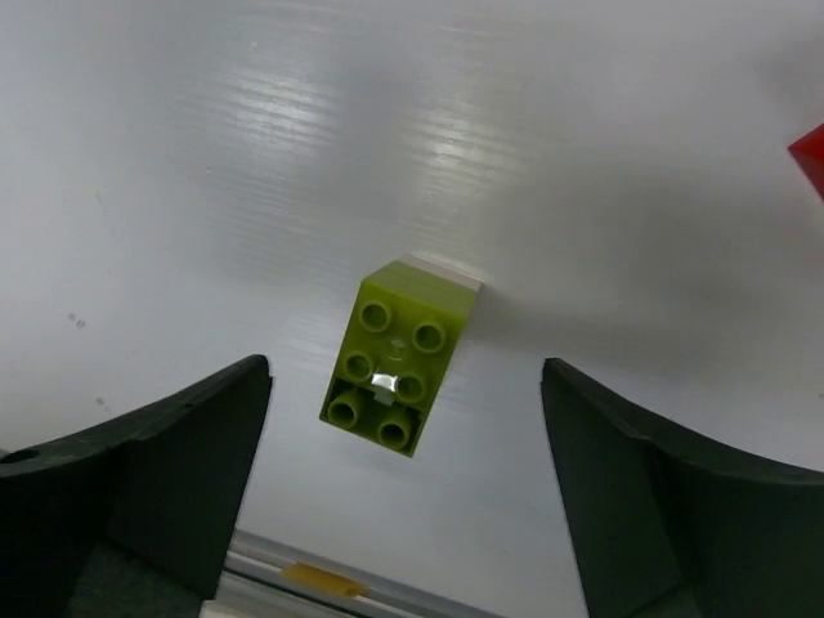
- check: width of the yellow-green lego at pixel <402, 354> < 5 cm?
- yes
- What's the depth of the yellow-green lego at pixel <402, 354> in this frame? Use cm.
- 14.5 cm
